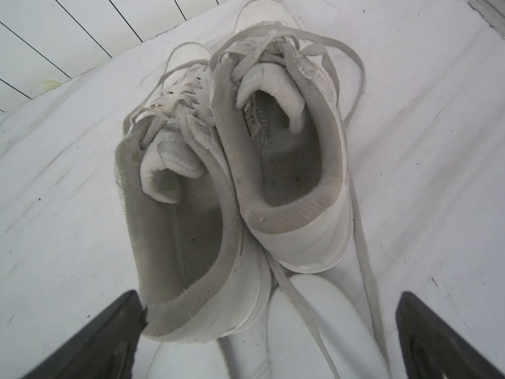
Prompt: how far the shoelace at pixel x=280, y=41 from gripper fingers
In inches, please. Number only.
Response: 5.8

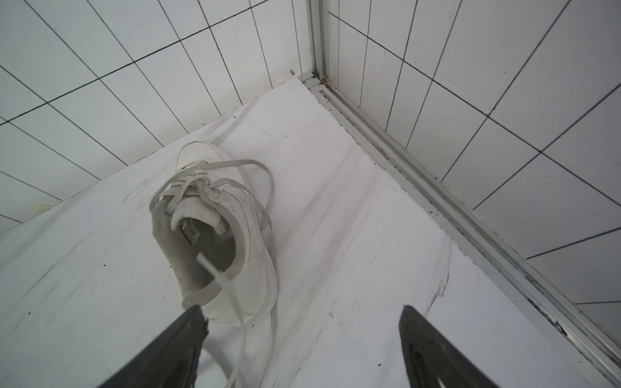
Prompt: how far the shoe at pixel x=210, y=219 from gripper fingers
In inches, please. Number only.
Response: 6.6

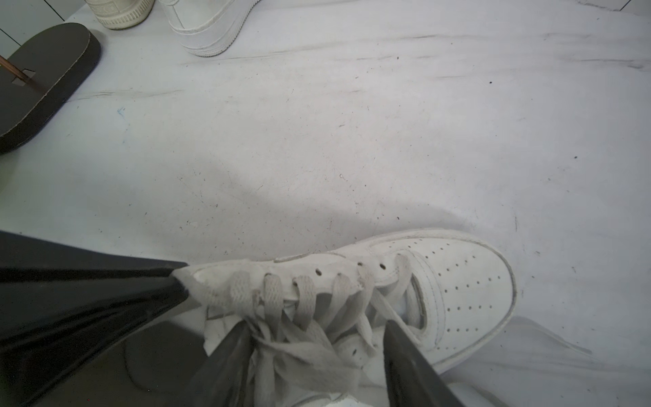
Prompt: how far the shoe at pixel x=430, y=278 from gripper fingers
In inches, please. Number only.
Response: 3.4

